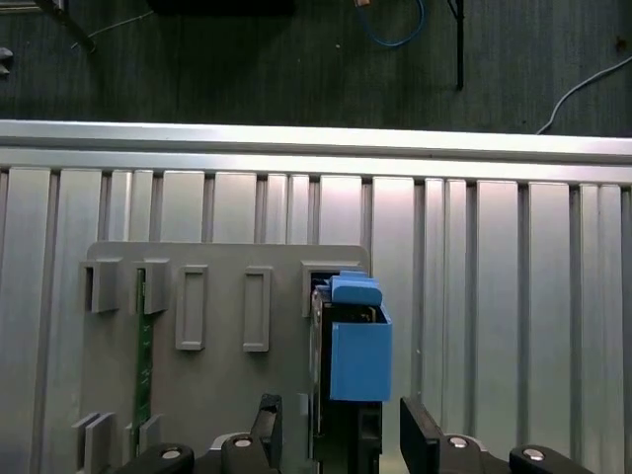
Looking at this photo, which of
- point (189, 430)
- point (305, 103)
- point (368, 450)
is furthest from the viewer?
point (305, 103)

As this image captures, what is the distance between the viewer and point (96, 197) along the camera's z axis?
293 mm

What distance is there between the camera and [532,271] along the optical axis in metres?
0.29

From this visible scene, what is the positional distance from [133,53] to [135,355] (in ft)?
3.77

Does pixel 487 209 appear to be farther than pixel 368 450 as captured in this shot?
Yes

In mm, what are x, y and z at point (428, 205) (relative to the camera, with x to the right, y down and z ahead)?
(85, -27, 296)

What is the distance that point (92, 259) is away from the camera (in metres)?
0.28

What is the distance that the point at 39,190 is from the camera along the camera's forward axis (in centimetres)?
29.3

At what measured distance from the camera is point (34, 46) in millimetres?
1146

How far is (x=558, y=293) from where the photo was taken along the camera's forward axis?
293 mm

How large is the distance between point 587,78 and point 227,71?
1.07 m

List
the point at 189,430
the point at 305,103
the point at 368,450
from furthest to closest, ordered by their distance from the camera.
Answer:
1. the point at 305,103
2. the point at 189,430
3. the point at 368,450

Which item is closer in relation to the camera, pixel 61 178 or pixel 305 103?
pixel 61 178

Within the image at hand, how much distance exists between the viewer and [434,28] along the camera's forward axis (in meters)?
1.16

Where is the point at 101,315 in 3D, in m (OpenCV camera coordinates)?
(-0.157, 0.054, 0.282)

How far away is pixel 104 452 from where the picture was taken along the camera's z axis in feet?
0.88

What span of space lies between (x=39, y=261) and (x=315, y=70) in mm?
1020

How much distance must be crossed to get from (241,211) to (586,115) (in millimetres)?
1264

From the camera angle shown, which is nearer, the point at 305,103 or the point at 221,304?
the point at 221,304

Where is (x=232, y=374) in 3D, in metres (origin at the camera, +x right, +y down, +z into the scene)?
(-0.060, 0.095, 0.279)

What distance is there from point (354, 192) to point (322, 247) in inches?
1.93

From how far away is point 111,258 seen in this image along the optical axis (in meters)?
0.28

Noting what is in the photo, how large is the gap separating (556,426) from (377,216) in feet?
0.67
